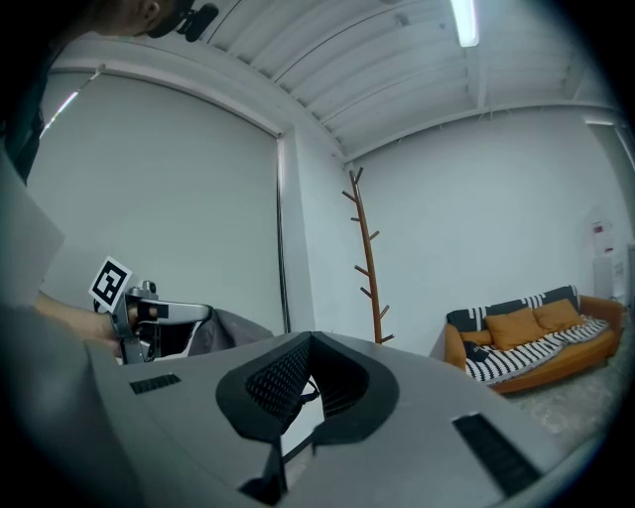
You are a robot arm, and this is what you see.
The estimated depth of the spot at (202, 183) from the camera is 68.1 centimeters.
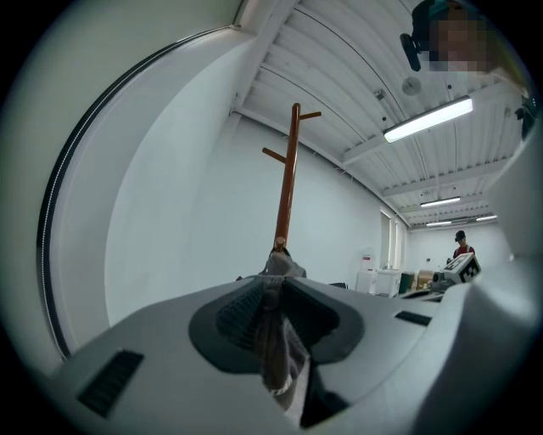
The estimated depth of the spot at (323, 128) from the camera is 146.4 centimeters.
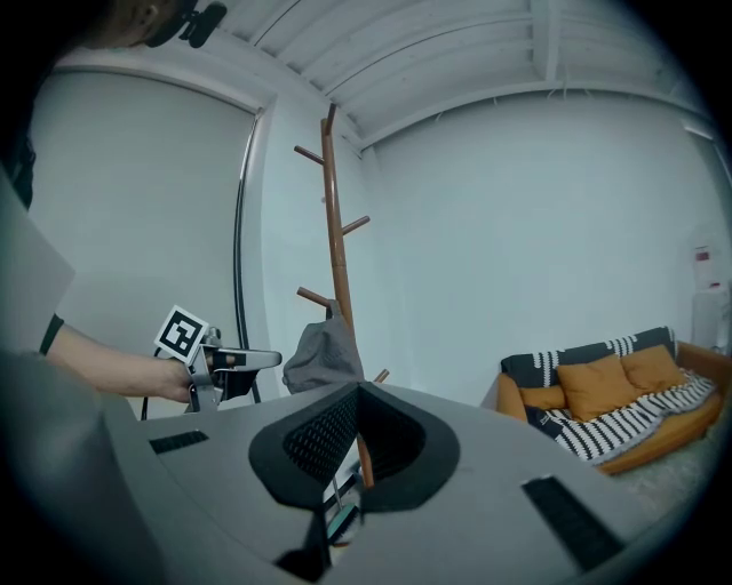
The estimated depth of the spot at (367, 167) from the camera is 135.9 centimeters.
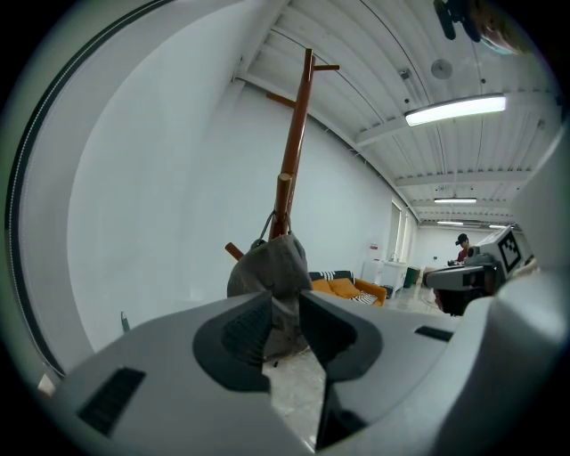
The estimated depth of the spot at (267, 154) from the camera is 122.1 centimeters.
